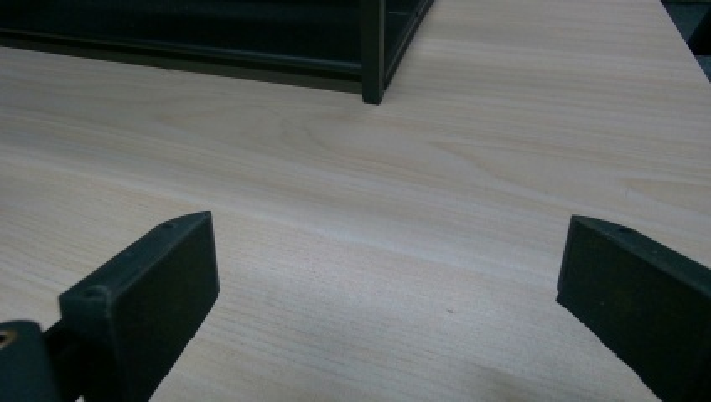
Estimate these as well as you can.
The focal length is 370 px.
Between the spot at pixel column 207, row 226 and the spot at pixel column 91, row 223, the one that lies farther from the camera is the spot at pixel column 91, row 223.
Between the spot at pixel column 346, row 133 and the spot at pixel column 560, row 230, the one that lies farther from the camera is the spot at pixel column 346, row 133.
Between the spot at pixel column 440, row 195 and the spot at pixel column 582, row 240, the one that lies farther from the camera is the spot at pixel column 440, row 195.
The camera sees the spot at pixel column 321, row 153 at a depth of 25.9 centimetres.
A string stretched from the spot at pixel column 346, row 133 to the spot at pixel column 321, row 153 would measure 2.7 centimetres.
